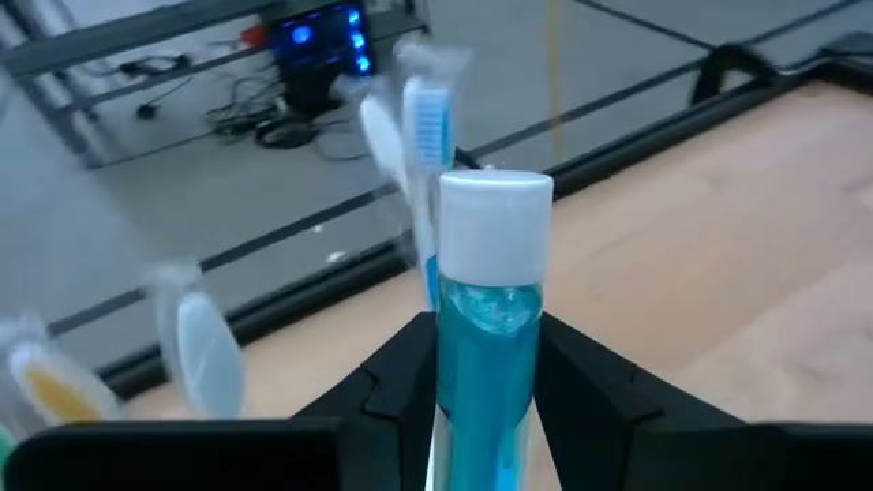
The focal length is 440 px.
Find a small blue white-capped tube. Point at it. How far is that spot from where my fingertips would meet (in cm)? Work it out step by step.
Where the fingertips would meet: at (481, 327), depth ~ 11.0 cm
Small blue white-capped tube: at (495, 202), depth ~ 7.9 cm
Ahead = object depth - fingertip depth = 7.9 - 11.0 = -3.1 cm
Right of the fingertips ~ 0.0 cm
Down from the fingertips ~ -2.8 cm
Total distance = sqrt(ahead**2 + right**2 + down**2) = sqrt((-3.1)**2 + 0.0**2 + (-2.8)**2) = 4.2 cm
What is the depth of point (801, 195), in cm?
33.9
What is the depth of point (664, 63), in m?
2.27
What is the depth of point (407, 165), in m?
0.16
